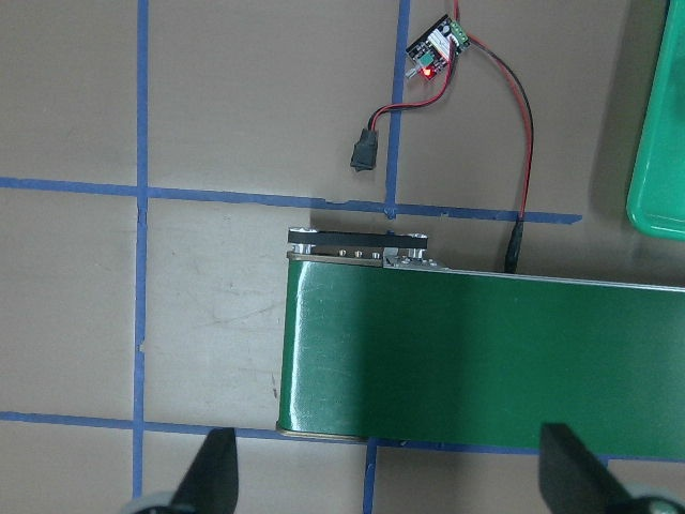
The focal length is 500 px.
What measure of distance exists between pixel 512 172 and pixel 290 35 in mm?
242

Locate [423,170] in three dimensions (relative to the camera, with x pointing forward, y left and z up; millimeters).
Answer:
(471, -74, 84)

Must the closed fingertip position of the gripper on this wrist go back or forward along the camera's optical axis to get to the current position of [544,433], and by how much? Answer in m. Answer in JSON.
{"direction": "back", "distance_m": 0.019}

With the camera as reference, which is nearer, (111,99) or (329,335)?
(329,335)

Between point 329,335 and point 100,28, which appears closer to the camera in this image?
point 329,335

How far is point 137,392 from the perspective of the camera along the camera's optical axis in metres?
0.502

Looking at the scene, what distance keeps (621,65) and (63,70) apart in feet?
1.697

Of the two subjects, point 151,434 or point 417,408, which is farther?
point 151,434

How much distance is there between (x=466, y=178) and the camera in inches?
18.55

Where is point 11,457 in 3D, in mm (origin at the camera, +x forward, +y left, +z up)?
(513, 347, -207)

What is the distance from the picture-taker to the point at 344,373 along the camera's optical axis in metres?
0.420

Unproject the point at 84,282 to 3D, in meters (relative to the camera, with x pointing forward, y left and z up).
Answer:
(0.487, 0.257, -0.023)

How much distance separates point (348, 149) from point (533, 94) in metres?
0.179

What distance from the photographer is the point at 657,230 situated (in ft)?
1.475

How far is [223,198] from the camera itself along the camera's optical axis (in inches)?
18.72

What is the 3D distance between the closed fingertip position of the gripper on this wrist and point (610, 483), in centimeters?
6.9

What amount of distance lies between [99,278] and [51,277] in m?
0.047

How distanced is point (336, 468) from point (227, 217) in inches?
10.92

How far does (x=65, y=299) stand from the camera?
49.0 centimetres

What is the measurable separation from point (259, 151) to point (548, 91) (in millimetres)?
275

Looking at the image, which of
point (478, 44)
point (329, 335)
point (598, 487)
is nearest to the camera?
point (598, 487)

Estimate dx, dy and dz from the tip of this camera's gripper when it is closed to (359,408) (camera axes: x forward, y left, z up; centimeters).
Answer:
(26.3, 0.1, -7.0)

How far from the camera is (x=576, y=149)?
0.467 m

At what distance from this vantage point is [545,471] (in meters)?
0.141

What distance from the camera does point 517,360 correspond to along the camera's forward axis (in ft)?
1.376

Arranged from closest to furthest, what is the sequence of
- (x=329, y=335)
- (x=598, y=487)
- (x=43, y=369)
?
(x=598, y=487) → (x=329, y=335) → (x=43, y=369)

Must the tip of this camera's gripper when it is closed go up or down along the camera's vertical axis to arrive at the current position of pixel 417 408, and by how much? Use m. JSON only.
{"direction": "down", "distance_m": 0.070}
